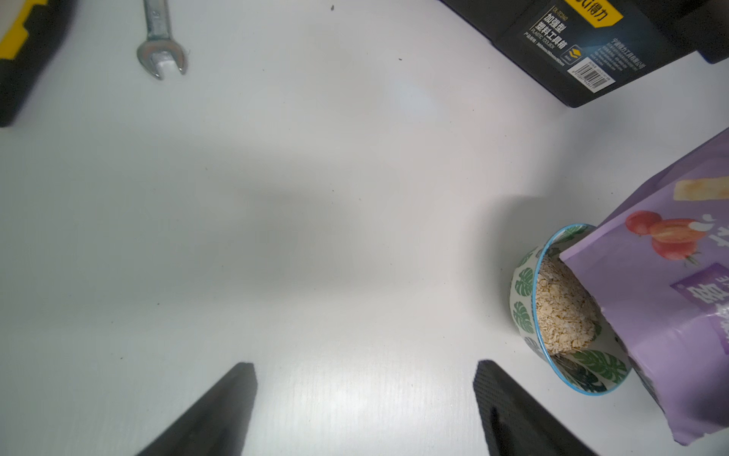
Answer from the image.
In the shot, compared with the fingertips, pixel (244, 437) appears lower.
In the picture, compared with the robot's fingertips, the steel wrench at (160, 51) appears higher.
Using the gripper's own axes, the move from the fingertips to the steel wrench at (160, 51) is 13.6 cm left, 10.9 cm up and 14.0 cm forward.
